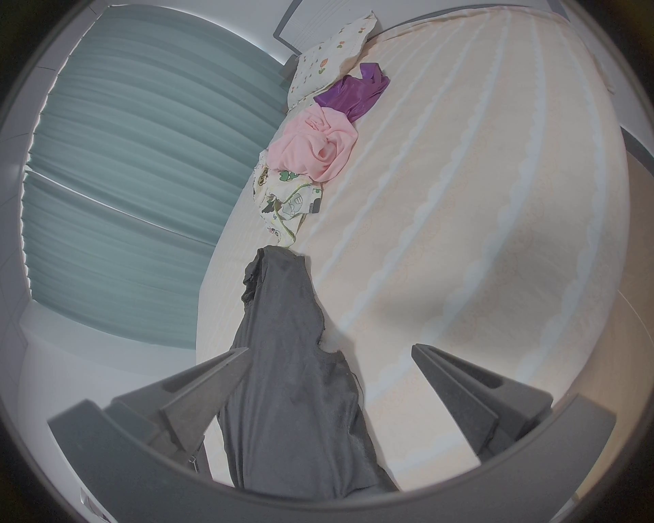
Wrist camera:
How far from the camera would you say the spot at pixel 470,349 is?
A) 10 cm
B) 22 cm
Answer:
A
Seen from the camera, which is farther off, the spot at pixel 239,213 or the spot at pixel 262,144?
A) the spot at pixel 262,144
B) the spot at pixel 239,213
Answer:
A
In this picture, how far from the camera is the spot at pixel 392,311?
A) 4 cm
B) 16 cm
C) 34 cm
D) 8 cm
Answer:
B
Range to the spot at pixel 320,217?
A) 20 cm
B) 30 cm
Answer:
B
Tell me if the spot at pixel 371,349 is nearer to the camera than 10 cm.
A) Yes
B) No
Answer:
B
What is the direct line distance between the spot at pixel 237,325 and the spot at pixel 470,349?
A) 49 cm
B) 27 cm
C) 89 cm
D) 15 cm
Answer:
A
I'm wondering how far the spot at pixel 262,144 is from the spot at pixel 392,311.
A) 46 cm
B) 165 cm
C) 314 cm
D) 87 cm
Answer:
B
Could you work out the distance between the spot at pixel 239,213 and the spot at pixel 320,217?
A) 118 cm
B) 73 cm
C) 45 cm
D) 27 cm
Answer:
B
